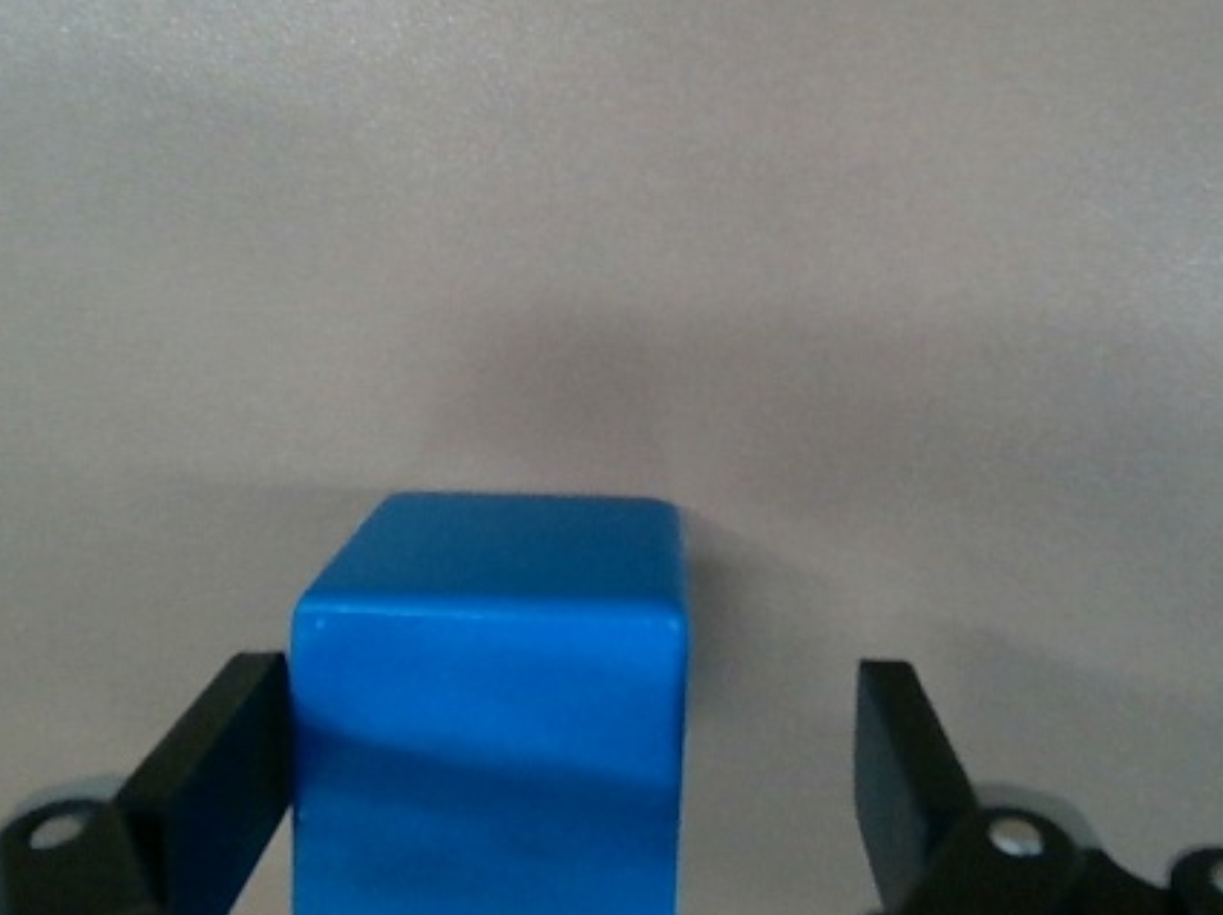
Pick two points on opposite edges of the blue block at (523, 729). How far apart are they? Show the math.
Real size: about 4.7 cm
Opposite edges: (297, 729), (683, 729)
Size in pixels = 683 - 297 = 386 px
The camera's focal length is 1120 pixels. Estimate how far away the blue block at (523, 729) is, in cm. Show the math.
Distance = focal length * real size / size in pixels = 1120 * 4.7 / 386 = 13.6 cm
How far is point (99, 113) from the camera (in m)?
0.175
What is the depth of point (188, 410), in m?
0.179
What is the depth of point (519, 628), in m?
0.136
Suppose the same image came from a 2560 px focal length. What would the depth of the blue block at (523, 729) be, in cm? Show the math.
Distance = focal length * real size / size in pixels = 2560 * 4.7 / 386 = 31.2 cm
